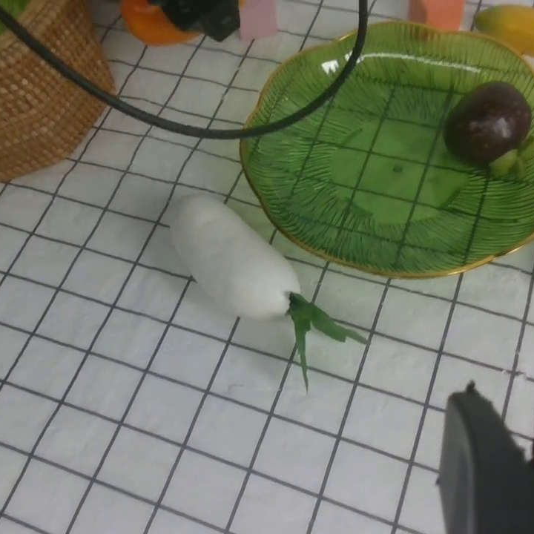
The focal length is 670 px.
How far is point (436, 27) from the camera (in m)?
0.565
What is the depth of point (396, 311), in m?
0.482
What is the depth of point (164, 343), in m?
0.488
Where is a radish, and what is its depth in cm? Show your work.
Location: (235, 256)
Opposite edges: (232, 312), (284, 256)
Span in pixels = √((284 − 232)² + (312 − 256)²) = 76 px
Real span ≈ 5.3 cm
Distance = focal length × real span / span in pixels = 670 × 5.3 / 76 = 46.7 cm
